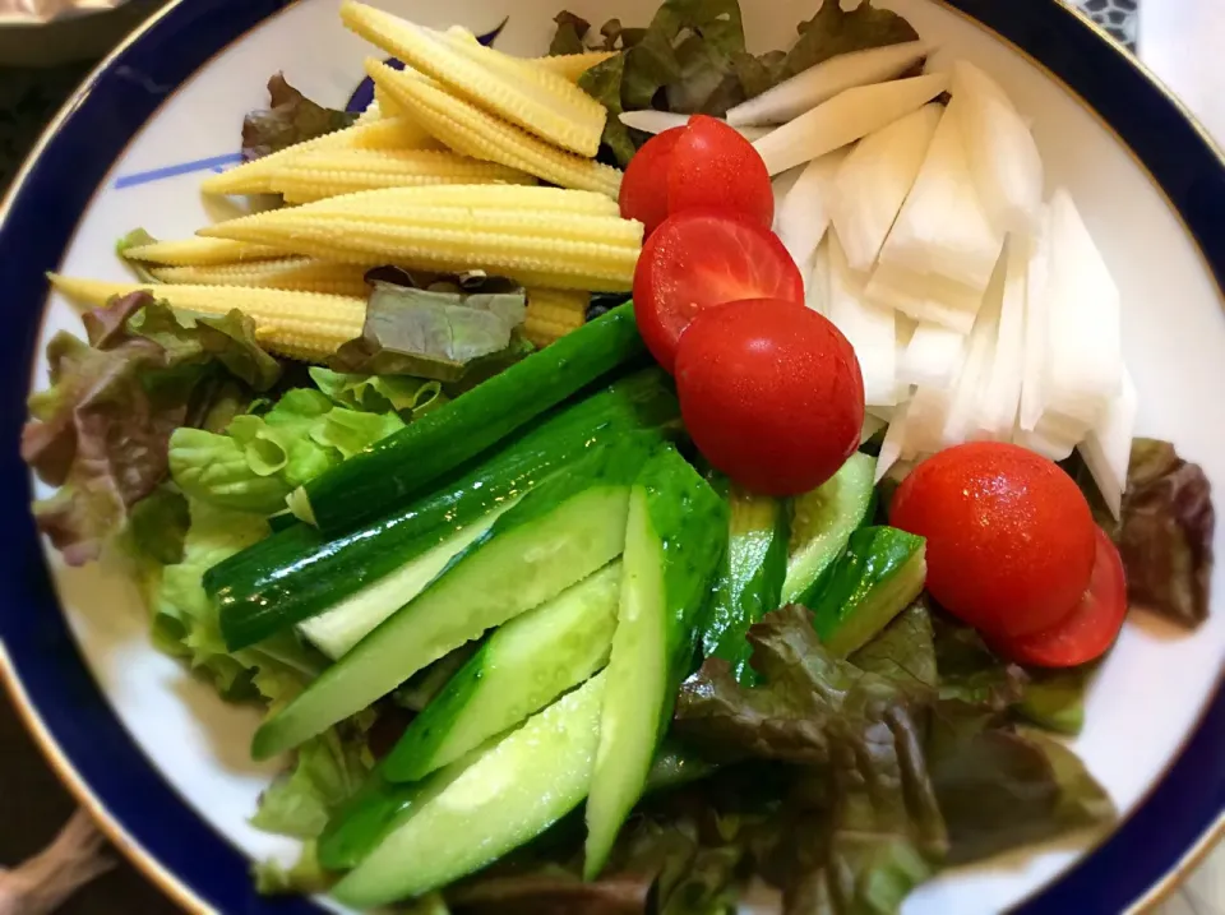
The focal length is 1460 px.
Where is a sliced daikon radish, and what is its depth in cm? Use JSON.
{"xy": [1078, 320], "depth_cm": 27.1}
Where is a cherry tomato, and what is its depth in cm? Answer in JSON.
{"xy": [999, 536], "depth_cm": 24.5}
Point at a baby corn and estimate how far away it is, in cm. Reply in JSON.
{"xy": [454, 235], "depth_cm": 27.0}
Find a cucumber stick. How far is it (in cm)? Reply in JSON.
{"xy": [419, 526], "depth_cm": 24.3}
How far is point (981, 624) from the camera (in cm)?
25.2
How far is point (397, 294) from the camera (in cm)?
26.7
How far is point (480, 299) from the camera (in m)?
0.270
